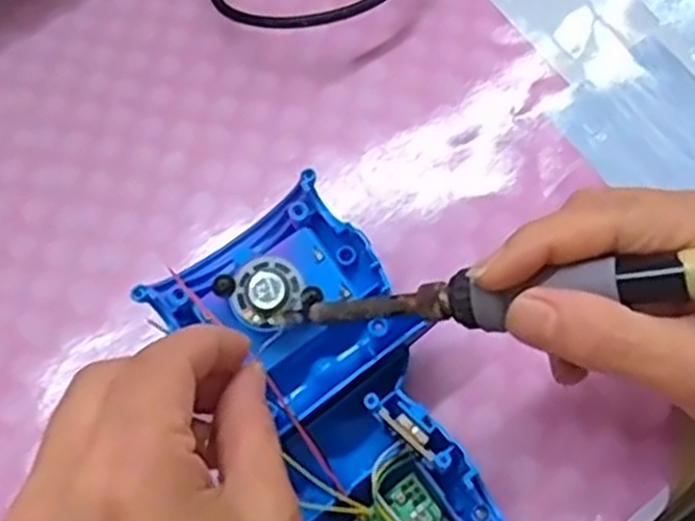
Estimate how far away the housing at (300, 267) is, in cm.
31.7
